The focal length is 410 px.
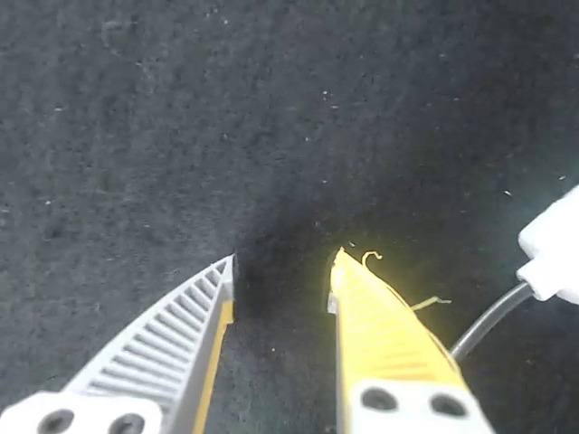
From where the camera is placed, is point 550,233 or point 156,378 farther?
point 550,233

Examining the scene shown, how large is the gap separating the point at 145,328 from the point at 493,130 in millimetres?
114

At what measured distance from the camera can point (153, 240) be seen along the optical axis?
0.129 metres

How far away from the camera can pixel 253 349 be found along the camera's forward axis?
0.135 m

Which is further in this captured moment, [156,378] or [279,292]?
[279,292]

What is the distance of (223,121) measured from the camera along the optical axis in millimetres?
123

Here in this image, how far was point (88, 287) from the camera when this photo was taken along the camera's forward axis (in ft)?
0.428

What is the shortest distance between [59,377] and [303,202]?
9.8cm

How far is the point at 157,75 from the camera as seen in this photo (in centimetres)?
12.0

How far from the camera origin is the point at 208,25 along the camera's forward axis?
0.388ft

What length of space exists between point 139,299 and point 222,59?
3.09 inches

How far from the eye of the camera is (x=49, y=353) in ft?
0.438

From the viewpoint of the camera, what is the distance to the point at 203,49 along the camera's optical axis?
0.392 feet

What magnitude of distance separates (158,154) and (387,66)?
0.073 m

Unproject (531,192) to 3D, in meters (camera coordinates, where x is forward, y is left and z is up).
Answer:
(0.131, -0.080, 0.006)

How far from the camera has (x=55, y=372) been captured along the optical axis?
13.4 centimetres

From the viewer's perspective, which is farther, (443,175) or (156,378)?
(443,175)

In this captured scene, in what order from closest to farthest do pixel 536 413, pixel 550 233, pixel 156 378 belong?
pixel 156 378, pixel 550 233, pixel 536 413

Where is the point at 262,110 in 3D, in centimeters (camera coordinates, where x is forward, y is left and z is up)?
(12.3, 0.5, 3.0)

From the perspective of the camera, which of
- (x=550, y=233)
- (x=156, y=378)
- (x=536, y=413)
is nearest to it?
(x=156, y=378)

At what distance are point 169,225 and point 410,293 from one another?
8.0 cm

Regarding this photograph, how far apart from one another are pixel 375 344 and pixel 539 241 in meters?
0.069

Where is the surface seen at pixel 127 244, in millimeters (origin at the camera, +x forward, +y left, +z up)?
(128, 47, -11)
